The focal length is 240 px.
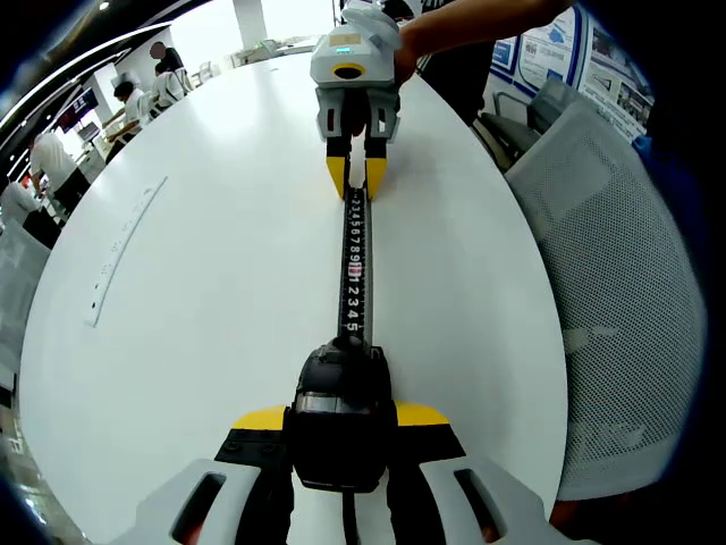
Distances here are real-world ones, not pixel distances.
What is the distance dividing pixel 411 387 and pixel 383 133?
235 mm

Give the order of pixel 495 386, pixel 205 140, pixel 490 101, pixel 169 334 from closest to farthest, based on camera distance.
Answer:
pixel 495 386
pixel 169 334
pixel 205 140
pixel 490 101

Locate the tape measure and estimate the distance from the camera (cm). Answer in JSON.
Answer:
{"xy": [342, 397], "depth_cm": 9.0}

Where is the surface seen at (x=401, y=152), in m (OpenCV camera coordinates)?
(0.071, -0.188, 0.296)

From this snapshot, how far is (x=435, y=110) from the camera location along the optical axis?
386mm

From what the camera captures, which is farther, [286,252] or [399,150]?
[399,150]

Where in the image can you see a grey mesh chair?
[601,285]

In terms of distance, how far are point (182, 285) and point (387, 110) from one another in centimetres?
28.1

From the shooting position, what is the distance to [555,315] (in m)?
0.18

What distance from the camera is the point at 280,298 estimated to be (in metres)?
0.20

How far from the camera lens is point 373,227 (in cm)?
23.2

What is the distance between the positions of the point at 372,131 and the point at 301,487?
0.32 metres

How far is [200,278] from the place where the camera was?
215 mm

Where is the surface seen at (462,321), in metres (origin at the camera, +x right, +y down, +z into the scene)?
(0.094, 0.029, 0.186)

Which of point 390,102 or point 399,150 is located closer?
point 390,102

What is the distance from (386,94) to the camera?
0.611 ft

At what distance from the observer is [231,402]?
0.16m

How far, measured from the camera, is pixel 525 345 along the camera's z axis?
0.17 metres

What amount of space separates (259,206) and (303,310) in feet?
0.47
